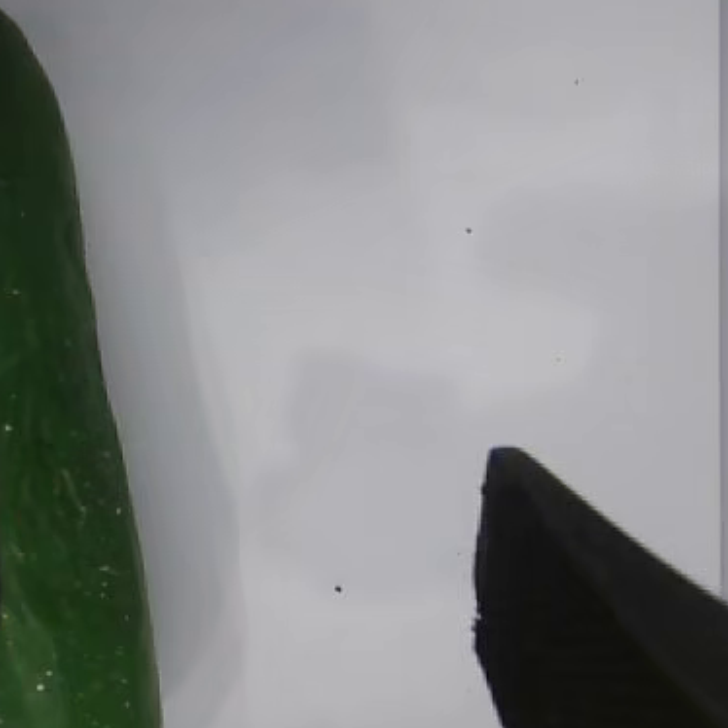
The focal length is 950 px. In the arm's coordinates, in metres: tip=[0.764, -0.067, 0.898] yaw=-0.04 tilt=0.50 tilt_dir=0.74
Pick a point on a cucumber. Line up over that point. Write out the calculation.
Cucumber: pixel (16, 431)
Going straight down, the gripper lands at: (109, 426)
Error right in the image: about -0.017 m
Error up in the image: about 0.001 m
Image right, in the arm's axes = (cos(yaw), sin(yaw)) = (cos(-0.04), sin(-0.04)) = (0.999, -0.040)
Image up, in the arm's axes = (-sin(yaw), cos(yaw)) = (0.040, 0.999)
Move = error right * image right + error up * image up = -0.017 * (0.999, -0.040) + 0.001 * (0.040, 0.999) = (-0.017, 0.002) m
Target = tip + move = (0.764, -0.067) + (-0.017, 0.002) = (0.747, -0.065) m
Length of the move = sqrt((-0.017)^2 + 0.002^2) = 0.017 m
Lined up to begin with (within 0.02 m)? 0.017 < 0.02, so yes
